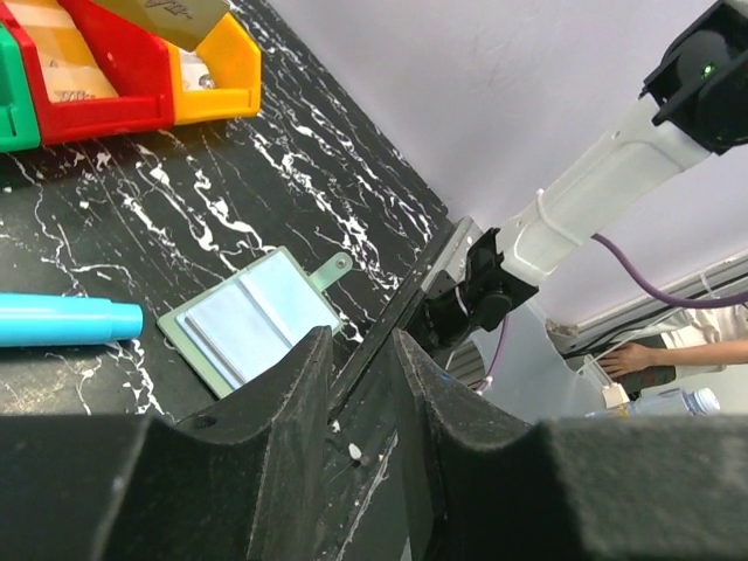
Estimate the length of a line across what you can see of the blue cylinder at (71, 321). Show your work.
Actual size ≈ 3.1 cm
Edges: (71, 297), (71, 345)
Apparent size = 345 - 297 = 48 px
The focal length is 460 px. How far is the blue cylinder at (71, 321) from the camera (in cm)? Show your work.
Depth = focal length * actual size / apparent size = 460 * 3.1 / 48 = 29.7 cm
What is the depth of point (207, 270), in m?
0.409
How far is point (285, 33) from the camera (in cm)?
71.5
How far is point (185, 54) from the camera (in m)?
0.502
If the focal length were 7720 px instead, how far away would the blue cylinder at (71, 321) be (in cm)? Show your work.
Depth = focal length * actual size / apparent size = 7720 * 3.1 / 48 = 498.6 cm
